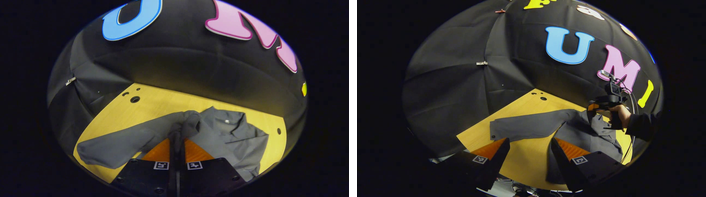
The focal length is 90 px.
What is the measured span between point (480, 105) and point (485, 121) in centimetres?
42.2

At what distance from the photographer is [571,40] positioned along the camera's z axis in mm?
405

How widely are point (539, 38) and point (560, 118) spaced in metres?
0.65

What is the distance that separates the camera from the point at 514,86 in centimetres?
78.9

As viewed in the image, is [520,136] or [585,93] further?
[585,93]

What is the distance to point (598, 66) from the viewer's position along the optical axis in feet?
1.36

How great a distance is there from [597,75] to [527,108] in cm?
54.3

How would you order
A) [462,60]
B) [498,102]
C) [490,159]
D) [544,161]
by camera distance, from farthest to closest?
[498,102], [462,60], [544,161], [490,159]

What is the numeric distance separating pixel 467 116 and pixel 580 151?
0.84 m

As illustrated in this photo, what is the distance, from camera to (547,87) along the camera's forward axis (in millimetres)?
733

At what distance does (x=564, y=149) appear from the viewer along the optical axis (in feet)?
0.36

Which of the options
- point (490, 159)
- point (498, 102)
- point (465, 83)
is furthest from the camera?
point (498, 102)

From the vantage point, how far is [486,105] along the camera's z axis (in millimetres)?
757

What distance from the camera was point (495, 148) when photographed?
0.11 meters

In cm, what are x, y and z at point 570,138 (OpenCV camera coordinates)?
(18.4, 19.9, 35.0)

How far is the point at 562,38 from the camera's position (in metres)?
0.42

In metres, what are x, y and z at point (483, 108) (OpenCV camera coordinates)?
(-0.455, 0.076, 0.735)

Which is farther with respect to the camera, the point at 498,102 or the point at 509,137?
the point at 498,102

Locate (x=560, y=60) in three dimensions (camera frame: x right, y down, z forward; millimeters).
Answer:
(204, -317, 525)

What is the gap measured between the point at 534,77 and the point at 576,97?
1.327 ft

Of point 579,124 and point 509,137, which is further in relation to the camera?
point 579,124

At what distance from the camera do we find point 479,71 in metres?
0.59

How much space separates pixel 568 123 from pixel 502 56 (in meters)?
0.77
